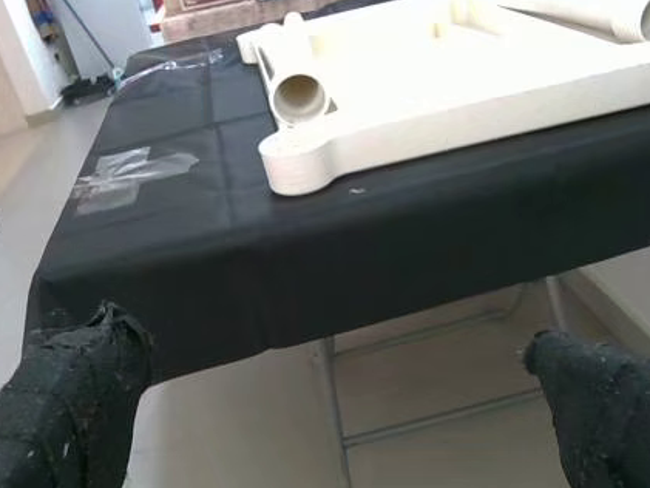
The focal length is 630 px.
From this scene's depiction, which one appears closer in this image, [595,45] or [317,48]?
[595,45]

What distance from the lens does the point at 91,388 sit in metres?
0.078

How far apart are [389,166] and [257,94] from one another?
328 mm

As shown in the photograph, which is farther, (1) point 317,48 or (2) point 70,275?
(1) point 317,48

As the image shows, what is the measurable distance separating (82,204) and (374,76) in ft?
1.114

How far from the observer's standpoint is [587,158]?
1.600ft

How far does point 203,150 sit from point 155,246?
0.194 metres

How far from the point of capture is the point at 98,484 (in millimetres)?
77

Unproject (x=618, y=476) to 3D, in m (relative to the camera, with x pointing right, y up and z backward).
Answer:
(0.037, -0.029, -0.080)

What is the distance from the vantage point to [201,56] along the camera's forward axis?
1064 mm

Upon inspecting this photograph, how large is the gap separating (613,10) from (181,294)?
460 mm

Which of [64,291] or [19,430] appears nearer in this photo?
[19,430]

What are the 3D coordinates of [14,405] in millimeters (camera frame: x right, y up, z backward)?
(-35, -18, -69)

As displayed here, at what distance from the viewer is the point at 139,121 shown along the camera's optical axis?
31.17 inches

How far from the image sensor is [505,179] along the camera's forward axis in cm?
48.5

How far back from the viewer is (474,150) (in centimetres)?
51.5

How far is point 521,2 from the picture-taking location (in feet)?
2.491
